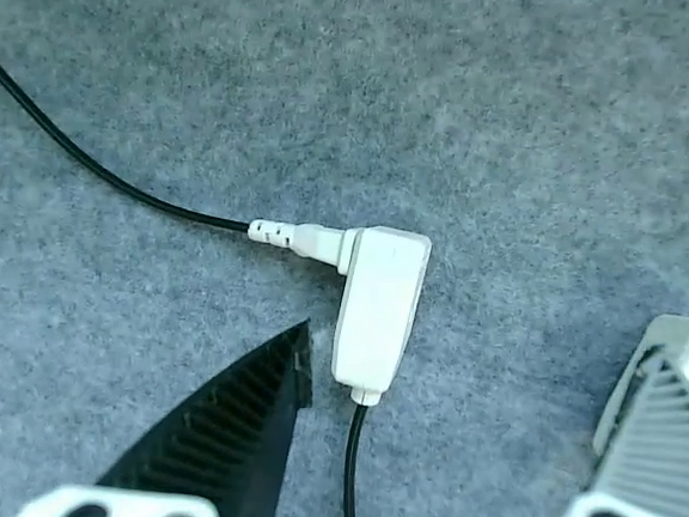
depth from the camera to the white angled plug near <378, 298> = 15.8cm.
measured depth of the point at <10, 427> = 21.7cm.
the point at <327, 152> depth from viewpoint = 18.7cm.
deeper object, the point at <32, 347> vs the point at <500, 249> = The point at <32, 347>.
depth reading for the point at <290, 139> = 18.9cm.
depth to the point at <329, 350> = 19.1cm.
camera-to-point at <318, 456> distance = 19.5cm.
